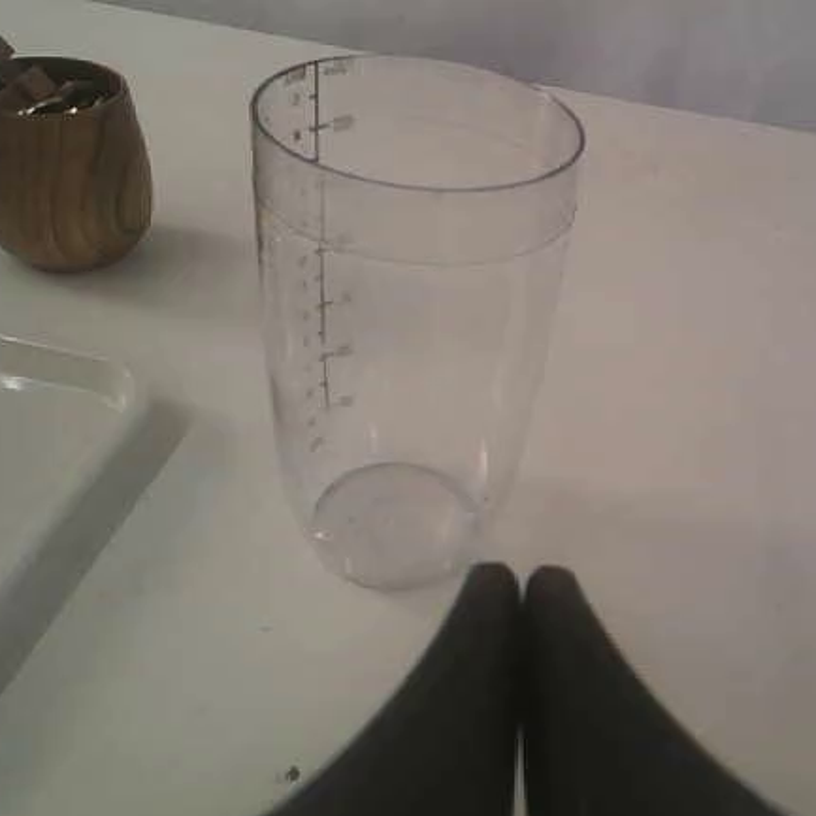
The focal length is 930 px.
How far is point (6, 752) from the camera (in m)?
0.259
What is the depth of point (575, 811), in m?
0.069
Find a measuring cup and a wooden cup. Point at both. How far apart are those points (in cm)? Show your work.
Measuring cup: pixel (408, 311), depth ~ 23.2 cm
Wooden cup: pixel (53, 163), depth ~ 38.7 cm
Difference across the image ~ 18.1 cm
Depth difference = 38.7 - 23.2 = 15.5 cm
Straight-line distance = sqrt(difference across the image**2 + depth difference**2) = sqrt(18.1**2 + 15.5**2) = 23.8 cm
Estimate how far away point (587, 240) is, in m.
0.529
